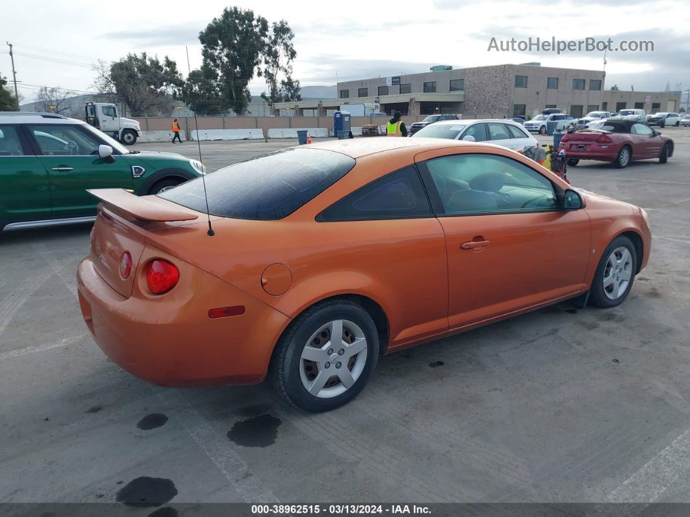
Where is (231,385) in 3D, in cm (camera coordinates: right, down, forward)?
(-71, 80, 328)

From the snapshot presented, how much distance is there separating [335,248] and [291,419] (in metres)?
1.04

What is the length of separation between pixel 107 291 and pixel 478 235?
2322mm

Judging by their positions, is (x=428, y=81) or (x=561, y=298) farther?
(x=428, y=81)

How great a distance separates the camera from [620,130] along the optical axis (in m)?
16.3

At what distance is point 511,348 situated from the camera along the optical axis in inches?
157

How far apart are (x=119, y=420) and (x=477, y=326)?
241 centimetres

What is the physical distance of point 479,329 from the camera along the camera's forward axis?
4371 millimetres

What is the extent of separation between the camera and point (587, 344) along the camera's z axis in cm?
405

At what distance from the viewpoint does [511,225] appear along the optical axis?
3703mm

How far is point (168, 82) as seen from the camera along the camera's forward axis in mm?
58093

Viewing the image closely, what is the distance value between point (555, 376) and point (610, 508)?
1.25 meters

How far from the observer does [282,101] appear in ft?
231

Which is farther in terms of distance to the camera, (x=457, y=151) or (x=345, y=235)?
(x=457, y=151)

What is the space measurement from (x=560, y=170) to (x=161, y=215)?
29.1ft

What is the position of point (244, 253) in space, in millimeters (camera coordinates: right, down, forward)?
(-521, -24, 2715)

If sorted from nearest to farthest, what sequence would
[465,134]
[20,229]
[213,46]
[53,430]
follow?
1. [53,430]
2. [20,229]
3. [465,134]
4. [213,46]

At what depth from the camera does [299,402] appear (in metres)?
2.97

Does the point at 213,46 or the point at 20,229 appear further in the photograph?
the point at 213,46

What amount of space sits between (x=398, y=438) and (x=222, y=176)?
6.88 feet

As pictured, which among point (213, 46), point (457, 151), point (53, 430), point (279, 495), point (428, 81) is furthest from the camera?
point (428, 81)

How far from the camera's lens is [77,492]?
2467mm

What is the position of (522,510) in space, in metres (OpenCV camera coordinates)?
(0.80, 1.14, 2.37)
